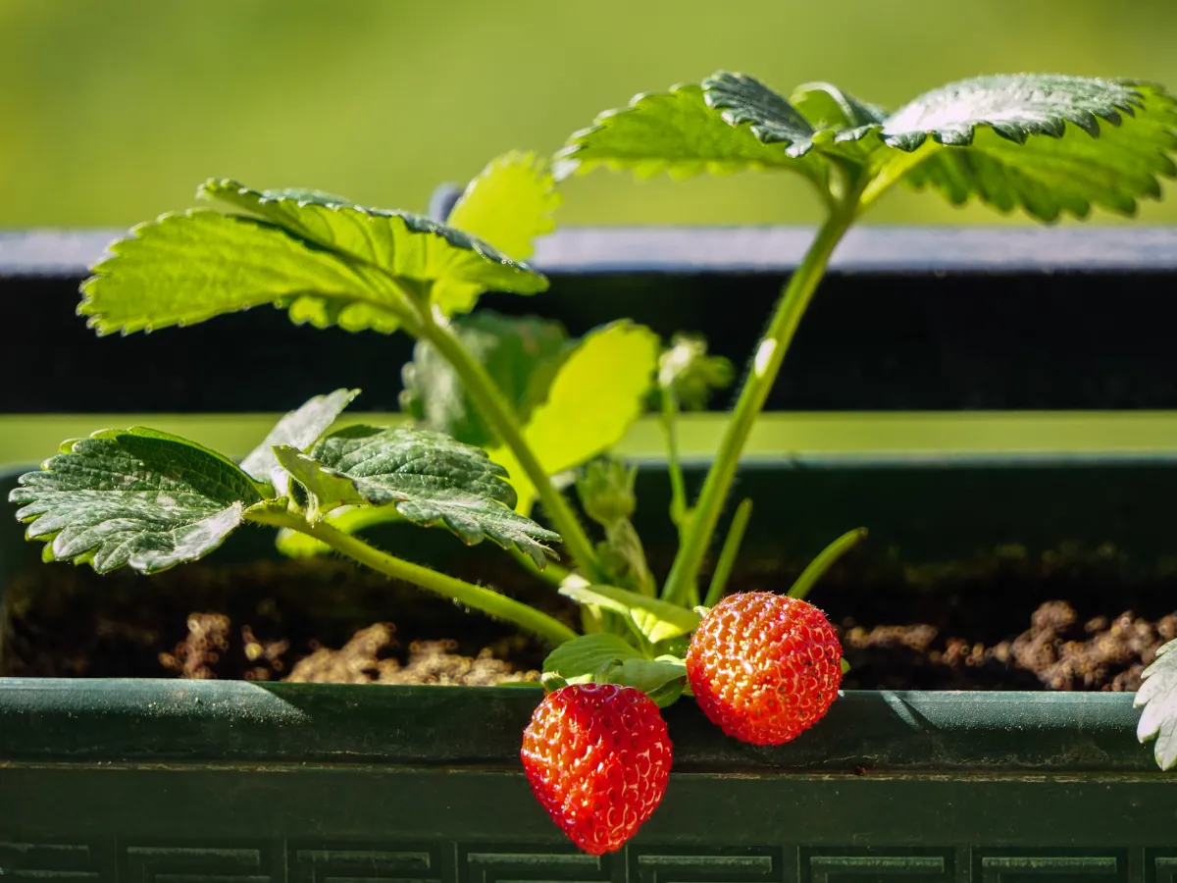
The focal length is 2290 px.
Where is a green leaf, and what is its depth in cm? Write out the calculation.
Pixel: (290, 265)
Edge pixels: (82, 283), (541, 276)
Span in pixels = sqrt((541 - 82)^2 + (283 - 276)^2) = 459 px
True span ≈ 9.3 cm
Distance from the camera = focal length * true span / span in pixels = 2290 * 9.3 / 459 = 46.4 cm
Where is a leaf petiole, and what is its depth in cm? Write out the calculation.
Pixel: (753, 401)
Edge pixels: (669, 599), (859, 182)
Span in pixels = sqrt((859 - 669)^2 + (599 - 182)^2) = 458 px
True span ≈ 9.6 cm
Distance from the camera = focal length * true span / span in pixels = 2290 * 9.6 / 458 = 48.0 cm
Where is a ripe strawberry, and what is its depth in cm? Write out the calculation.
Pixel: (596, 761)
Edge pixels: (588, 684), (607, 852)
Span in pixels = sqrt((607 - 588)^2 + (852 - 684)^2) = 169 px
True span ≈ 2.9 cm
Distance from the camera = focal length * true span / span in pixels = 2290 * 2.9 / 169 = 39.3 cm
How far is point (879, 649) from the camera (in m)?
0.528
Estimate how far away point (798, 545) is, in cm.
55.6
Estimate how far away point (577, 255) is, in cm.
56.4
